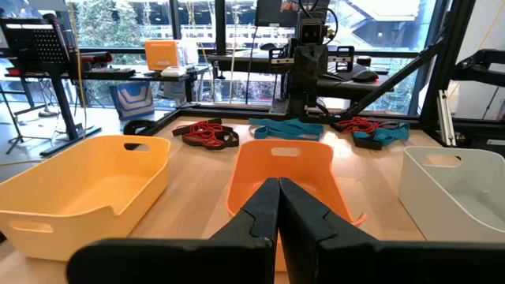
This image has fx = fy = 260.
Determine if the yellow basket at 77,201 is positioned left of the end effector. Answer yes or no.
Yes
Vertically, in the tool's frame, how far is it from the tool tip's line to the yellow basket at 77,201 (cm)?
15.5 cm down
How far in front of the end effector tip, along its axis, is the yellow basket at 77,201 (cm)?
~23.0 cm
